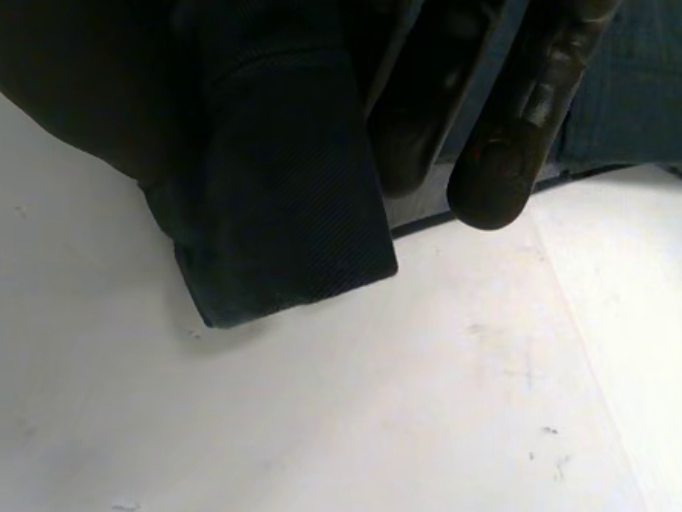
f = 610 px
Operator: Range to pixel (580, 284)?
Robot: I'd say 23.7 cm.
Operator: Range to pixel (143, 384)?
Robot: I'd say 13.6 cm.
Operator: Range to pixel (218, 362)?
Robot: I'd say 14.7 cm.
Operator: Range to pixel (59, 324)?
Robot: I'd say 12.8 cm.
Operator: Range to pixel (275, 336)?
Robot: I'd say 15.8 cm.
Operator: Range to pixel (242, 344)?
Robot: I'd say 15.2 cm.
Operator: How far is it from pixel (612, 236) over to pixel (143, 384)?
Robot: Estimated: 20.2 cm.
